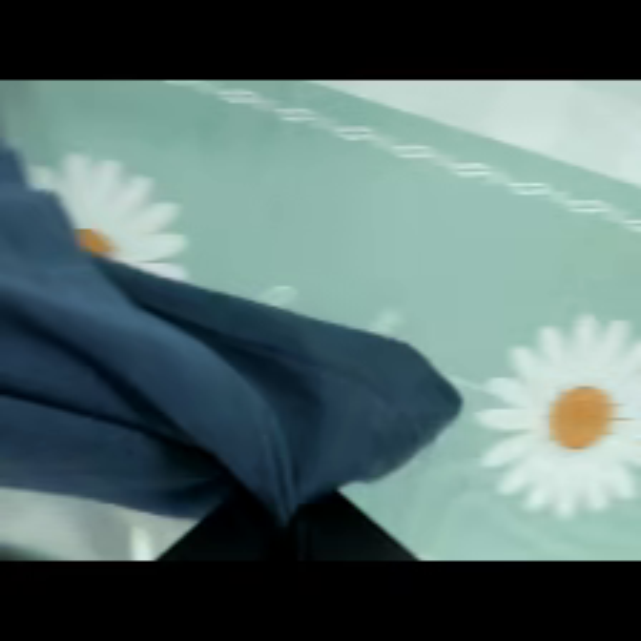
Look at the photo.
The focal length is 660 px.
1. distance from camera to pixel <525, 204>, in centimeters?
38.7 centimeters
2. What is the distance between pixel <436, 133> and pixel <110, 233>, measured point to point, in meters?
0.203 meters
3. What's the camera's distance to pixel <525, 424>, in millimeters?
407 millimeters
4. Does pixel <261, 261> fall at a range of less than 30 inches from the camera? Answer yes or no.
Yes
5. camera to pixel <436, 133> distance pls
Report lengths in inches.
15.1 inches
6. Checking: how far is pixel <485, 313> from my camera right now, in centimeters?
39.7 centimeters
